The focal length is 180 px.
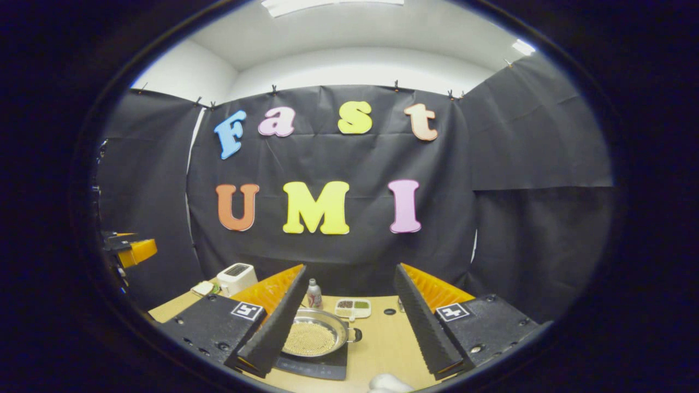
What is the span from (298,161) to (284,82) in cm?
91.2

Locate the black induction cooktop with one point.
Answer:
(319, 368)

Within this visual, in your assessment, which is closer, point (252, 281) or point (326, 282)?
point (252, 281)

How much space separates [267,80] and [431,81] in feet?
4.628

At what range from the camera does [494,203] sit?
0.680m

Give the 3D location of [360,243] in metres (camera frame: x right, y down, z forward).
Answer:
(0.044, 0.251, 0.904)

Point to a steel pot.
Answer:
(314, 335)

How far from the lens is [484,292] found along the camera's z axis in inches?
24.69

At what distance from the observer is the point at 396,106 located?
0.993 meters

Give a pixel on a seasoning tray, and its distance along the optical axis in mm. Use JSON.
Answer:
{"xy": [353, 308], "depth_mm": 680}

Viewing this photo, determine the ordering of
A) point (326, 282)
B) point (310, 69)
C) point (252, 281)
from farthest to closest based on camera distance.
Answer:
point (310, 69) → point (326, 282) → point (252, 281)

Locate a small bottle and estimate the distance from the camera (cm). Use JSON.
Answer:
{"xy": [314, 293], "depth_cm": 64.6}

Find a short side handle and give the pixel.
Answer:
(356,333)

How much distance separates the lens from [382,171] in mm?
931

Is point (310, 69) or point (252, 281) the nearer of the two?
point (252, 281)

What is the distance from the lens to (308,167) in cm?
96.6

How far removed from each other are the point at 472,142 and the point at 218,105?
204.6 cm

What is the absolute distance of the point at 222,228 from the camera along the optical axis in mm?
935

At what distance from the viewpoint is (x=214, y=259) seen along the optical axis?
917mm

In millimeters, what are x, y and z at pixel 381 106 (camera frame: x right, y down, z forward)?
(199, -703, 1000)

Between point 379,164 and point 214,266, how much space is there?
1.383 metres

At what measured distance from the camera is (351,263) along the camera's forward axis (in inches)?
35.40
